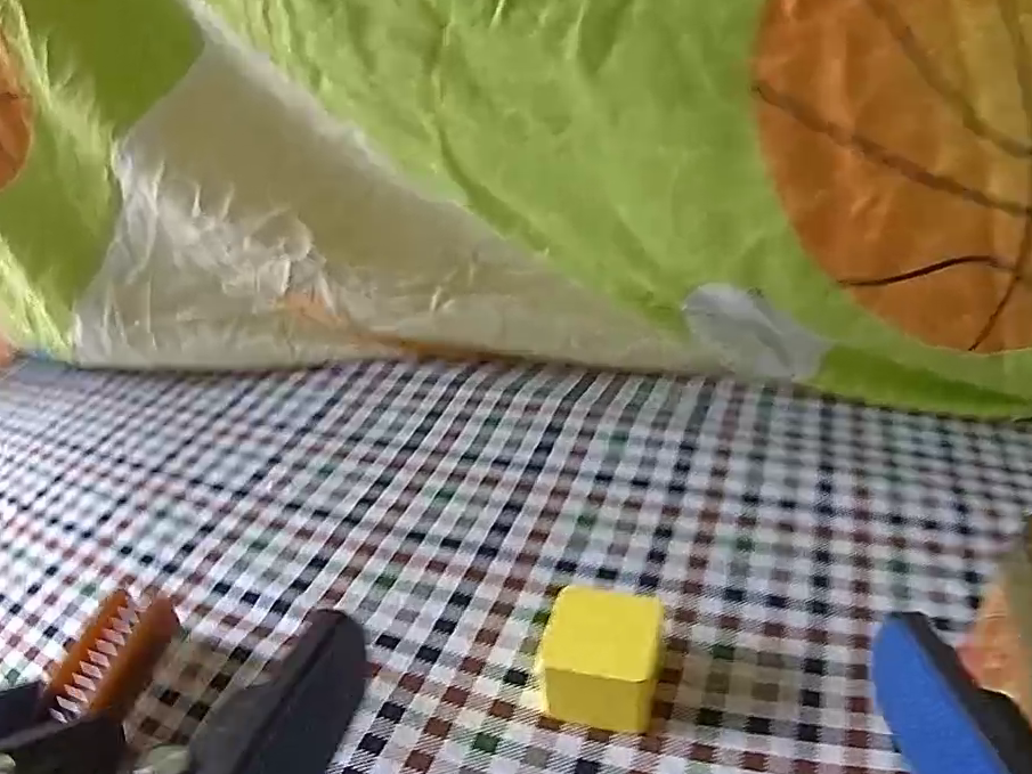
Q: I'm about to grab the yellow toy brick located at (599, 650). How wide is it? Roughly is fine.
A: approximately 30 mm
